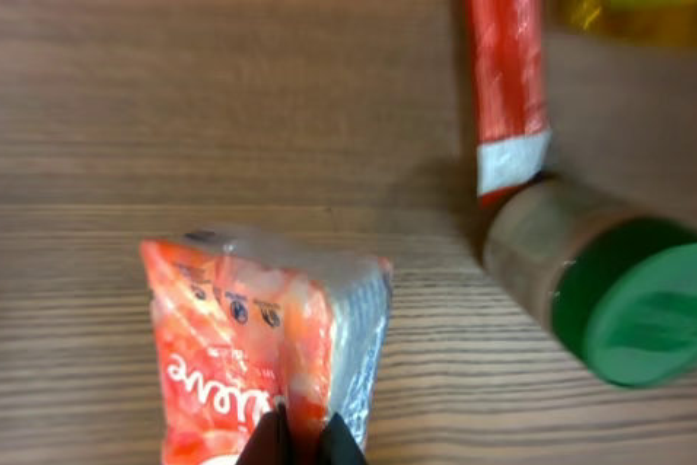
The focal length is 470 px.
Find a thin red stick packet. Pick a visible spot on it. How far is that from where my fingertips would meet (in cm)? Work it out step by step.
Where the fingertips would meet: pixel (302, 435), depth: about 9.5 cm
Thin red stick packet: pixel (516, 60), depth: about 19.3 cm
Forward = object depth - fingertip depth = 19.3 - 9.5 = 9.8 cm
Right of the fingertips: about 8.8 cm
Down from the fingertips: about -11.8 cm
Distance = sqrt(forward^2 + right^2 + down^2) = sqrt(9.8^2 + 8.8^2 + (-11.8)^2) = 17.7 cm
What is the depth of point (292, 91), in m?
0.200
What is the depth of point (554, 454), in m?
0.331
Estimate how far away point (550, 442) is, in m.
0.324
